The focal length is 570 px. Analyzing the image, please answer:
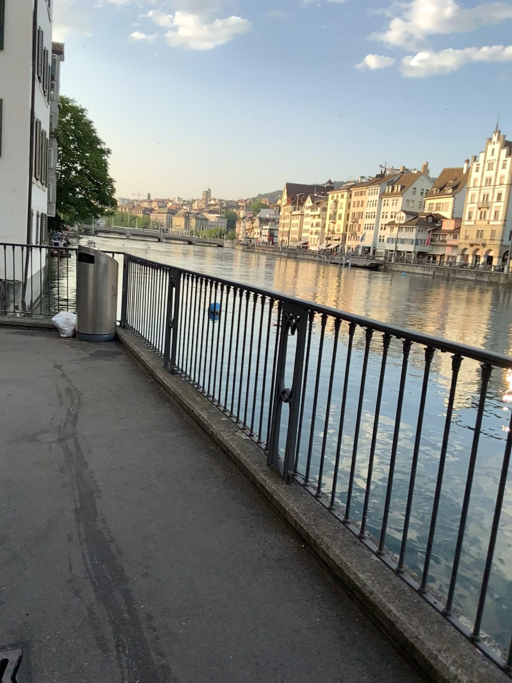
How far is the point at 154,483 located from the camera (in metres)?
3.28

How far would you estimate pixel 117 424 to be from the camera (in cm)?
418

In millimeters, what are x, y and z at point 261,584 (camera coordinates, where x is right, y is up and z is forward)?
(18, -1032, 2395)

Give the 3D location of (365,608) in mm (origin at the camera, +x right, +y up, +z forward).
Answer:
(430, -1067, 2256)

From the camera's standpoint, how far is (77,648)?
197cm

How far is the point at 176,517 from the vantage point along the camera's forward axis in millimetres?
2898

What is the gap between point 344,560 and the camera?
238cm

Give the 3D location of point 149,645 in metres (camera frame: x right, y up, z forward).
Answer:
(-0.38, -1.08, 2.00)

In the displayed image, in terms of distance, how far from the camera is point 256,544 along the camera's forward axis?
270 cm

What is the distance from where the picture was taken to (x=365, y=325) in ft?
7.87

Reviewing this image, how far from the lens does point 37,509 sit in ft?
9.39

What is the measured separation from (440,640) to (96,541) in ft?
5.02

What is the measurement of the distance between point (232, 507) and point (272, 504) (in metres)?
0.22

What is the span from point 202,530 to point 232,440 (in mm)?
911

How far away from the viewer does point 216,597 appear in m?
2.29
